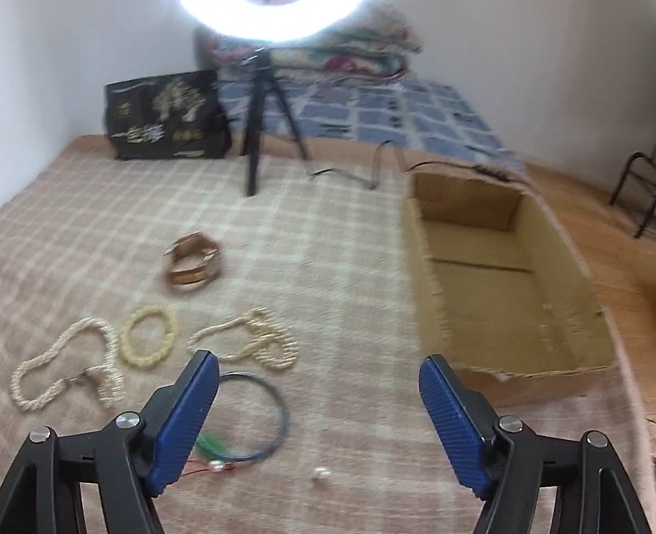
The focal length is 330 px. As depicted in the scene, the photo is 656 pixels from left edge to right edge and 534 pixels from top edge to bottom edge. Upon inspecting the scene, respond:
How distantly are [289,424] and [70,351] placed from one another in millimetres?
208

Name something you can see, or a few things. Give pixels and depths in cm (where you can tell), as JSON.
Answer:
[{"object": "blue wire hoop", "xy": [282, 408]}, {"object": "open cardboard box", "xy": [502, 311], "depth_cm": 29.2}, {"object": "brown leather watch", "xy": [193, 262]}, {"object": "loose pearl", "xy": [319, 473], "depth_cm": 18.6}, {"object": "green feather", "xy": [208, 446], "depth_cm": 19.2}, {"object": "tripod", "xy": [254, 127], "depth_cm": 41.0}]

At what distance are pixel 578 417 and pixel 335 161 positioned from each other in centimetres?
47.8

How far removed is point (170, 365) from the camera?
9.27 inches

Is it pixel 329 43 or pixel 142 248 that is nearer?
pixel 142 248

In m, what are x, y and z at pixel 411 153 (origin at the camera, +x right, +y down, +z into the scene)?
(0.153, -0.207, 0.567)

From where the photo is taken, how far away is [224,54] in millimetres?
959

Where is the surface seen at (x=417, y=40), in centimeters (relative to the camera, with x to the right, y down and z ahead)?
(31.0, -76.2, 90.1)

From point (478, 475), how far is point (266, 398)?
0.188 m

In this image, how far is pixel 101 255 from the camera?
0.318 m

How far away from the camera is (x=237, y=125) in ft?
2.140

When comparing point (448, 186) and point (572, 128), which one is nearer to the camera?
point (448, 186)

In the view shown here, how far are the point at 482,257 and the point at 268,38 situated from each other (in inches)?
14.63

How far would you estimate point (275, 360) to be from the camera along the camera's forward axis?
24.6 centimetres

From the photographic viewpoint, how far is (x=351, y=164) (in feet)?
1.670

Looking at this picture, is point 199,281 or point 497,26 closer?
point 199,281

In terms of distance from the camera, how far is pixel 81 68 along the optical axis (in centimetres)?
49.1

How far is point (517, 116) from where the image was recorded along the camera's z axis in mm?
1402
